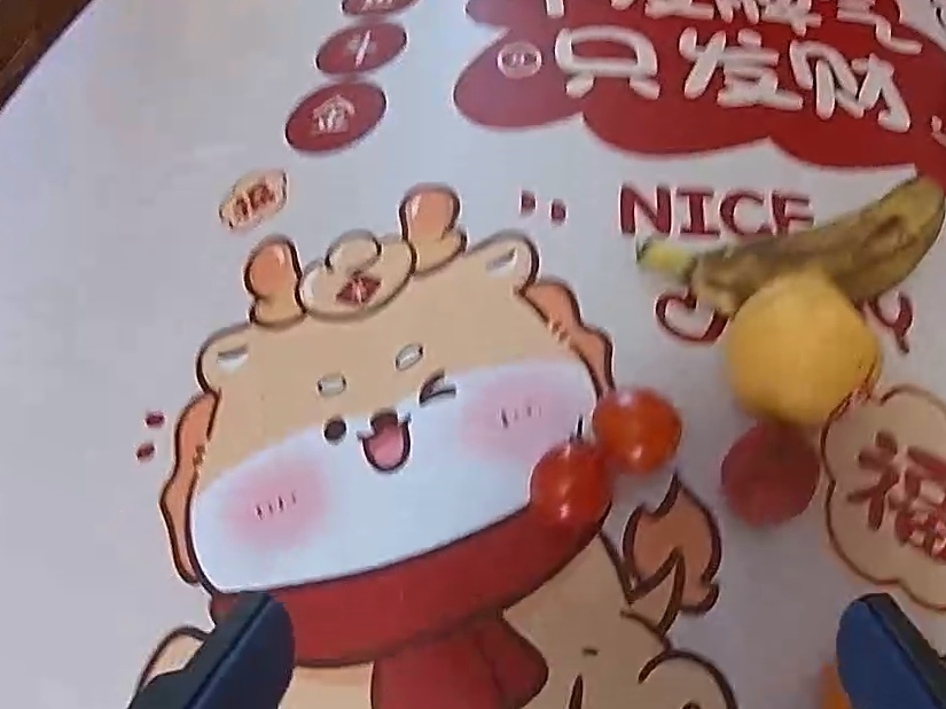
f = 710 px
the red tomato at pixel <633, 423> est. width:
0.027 metres
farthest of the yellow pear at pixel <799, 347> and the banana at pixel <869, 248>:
the banana
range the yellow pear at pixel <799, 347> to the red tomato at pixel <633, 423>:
0.060 metres
